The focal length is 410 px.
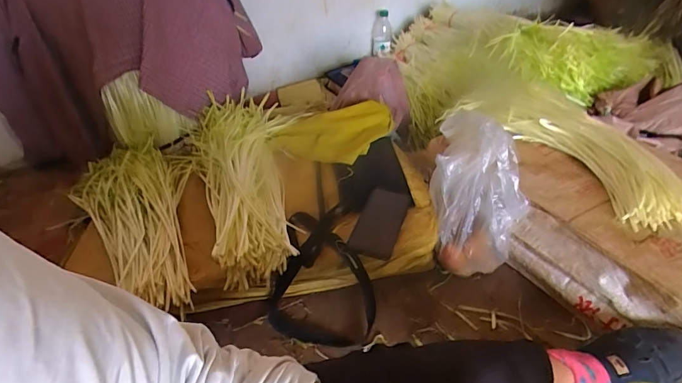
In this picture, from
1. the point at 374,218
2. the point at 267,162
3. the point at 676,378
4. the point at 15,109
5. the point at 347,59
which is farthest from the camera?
the point at 347,59

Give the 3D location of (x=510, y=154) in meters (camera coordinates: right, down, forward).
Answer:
(0.261, -0.058, 0.628)

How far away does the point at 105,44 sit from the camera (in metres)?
0.851

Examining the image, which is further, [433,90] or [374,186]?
[433,90]

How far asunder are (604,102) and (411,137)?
1.626 feet

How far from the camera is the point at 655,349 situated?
0.555 meters

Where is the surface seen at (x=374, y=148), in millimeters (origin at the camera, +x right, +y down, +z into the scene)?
(71, -90, 863)

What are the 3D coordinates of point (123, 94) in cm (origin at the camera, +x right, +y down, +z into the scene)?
(-49.5, -22.1, 91.6)

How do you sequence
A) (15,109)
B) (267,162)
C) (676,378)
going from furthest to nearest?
(15,109) → (267,162) → (676,378)

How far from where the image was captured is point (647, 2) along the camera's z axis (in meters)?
1.505

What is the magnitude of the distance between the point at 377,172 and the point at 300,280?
26.7 cm

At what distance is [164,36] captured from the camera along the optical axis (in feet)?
3.295

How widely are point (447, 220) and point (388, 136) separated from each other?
27.1 centimetres

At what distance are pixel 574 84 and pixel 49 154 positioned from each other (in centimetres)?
139.1

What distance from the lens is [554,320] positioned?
696 millimetres

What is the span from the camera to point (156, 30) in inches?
39.19

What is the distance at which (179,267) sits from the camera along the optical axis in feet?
2.210

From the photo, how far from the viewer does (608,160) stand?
74.1 cm

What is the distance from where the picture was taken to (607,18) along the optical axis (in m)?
1.563

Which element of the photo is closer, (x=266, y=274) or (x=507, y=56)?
(x=266, y=274)

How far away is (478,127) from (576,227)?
0.732 feet

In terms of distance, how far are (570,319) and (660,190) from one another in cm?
25.1
